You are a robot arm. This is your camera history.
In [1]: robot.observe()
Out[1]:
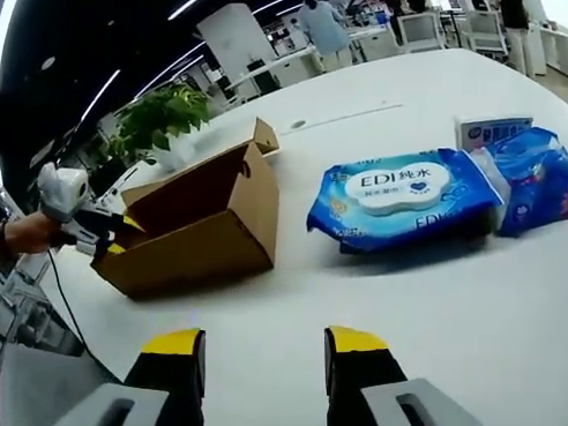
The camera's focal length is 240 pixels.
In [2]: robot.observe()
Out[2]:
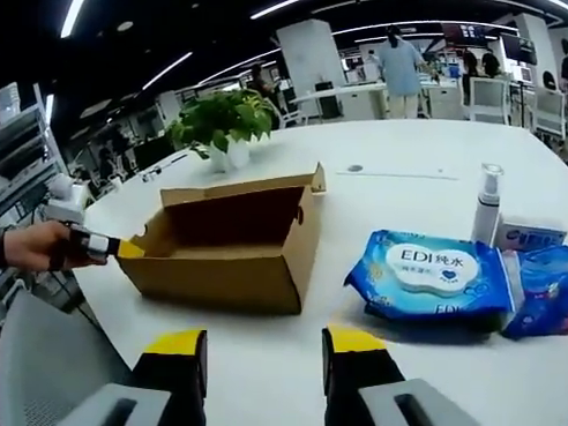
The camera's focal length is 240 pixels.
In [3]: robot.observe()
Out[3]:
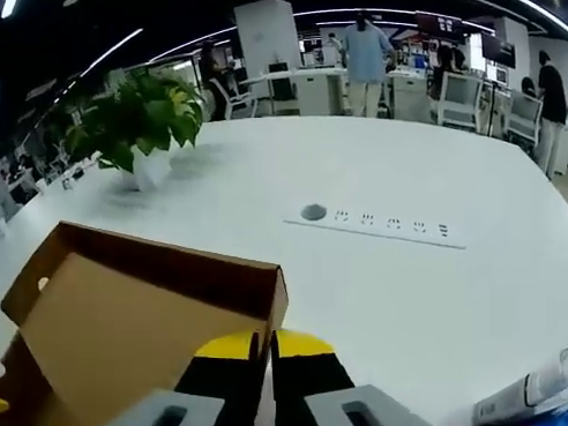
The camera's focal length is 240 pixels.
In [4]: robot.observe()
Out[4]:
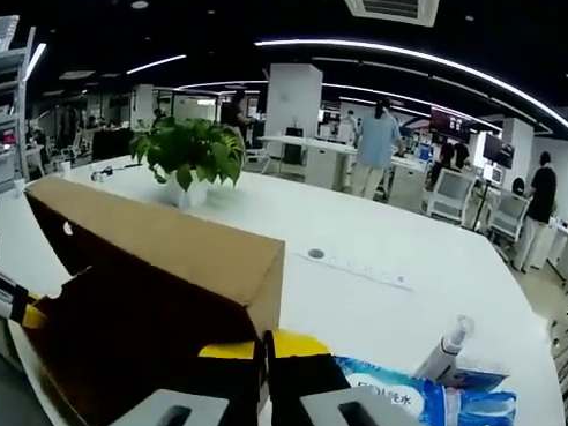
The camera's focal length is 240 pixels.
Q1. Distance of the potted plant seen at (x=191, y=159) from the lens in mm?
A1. roughly 643 mm

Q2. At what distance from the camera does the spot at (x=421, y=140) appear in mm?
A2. roughly 4874 mm

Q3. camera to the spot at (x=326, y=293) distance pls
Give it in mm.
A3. roughly 435 mm

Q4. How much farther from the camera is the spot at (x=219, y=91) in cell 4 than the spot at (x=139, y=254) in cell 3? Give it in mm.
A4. 5231 mm

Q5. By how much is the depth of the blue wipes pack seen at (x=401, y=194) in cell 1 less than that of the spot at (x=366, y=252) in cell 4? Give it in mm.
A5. 396 mm

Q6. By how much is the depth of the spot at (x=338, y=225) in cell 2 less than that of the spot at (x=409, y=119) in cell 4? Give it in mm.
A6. 4707 mm

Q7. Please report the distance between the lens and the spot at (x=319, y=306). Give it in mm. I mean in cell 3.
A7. roughly 254 mm

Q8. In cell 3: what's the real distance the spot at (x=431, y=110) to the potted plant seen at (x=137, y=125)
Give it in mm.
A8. roughly 2589 mm

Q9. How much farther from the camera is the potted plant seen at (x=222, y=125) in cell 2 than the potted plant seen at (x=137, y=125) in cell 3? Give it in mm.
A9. 276 mm

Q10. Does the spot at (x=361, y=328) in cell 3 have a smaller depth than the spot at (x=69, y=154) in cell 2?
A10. yes

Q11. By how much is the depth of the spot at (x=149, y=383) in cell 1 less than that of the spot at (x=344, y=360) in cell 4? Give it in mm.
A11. 199 mm

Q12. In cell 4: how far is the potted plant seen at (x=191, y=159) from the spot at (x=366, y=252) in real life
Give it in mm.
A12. roughly 538 mm

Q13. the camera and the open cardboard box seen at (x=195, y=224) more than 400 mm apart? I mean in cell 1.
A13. no

